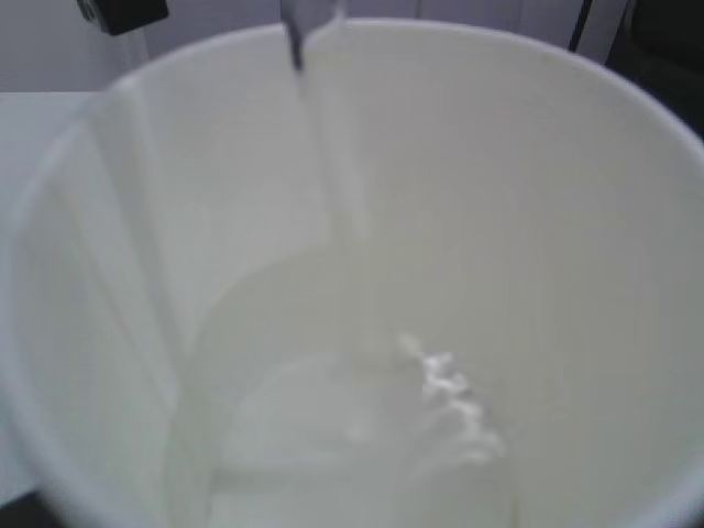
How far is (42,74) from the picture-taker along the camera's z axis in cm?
55.4

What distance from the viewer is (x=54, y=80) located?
21.97 inches

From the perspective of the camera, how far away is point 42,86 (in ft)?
1.84

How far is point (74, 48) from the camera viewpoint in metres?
0.54

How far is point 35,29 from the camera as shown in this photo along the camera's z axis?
1.722 ft
